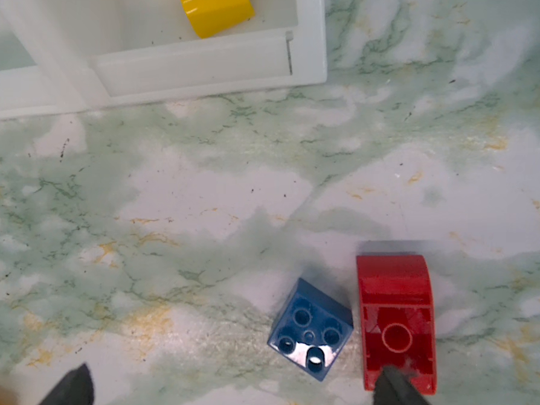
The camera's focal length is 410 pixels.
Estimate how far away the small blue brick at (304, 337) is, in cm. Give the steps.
True span ≈ 3.5 cm
Opposite edges: (291, 360), (330, 298)
Apparent span = √((330 − 291)² + (360 − 298)²) = 73 px
Depth = focal length × true span ÷ apparent span = 410 × 3.5 ÷ 73 = 19.7 cm
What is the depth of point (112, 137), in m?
0.242
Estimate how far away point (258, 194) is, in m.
0.223
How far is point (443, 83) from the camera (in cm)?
19.7
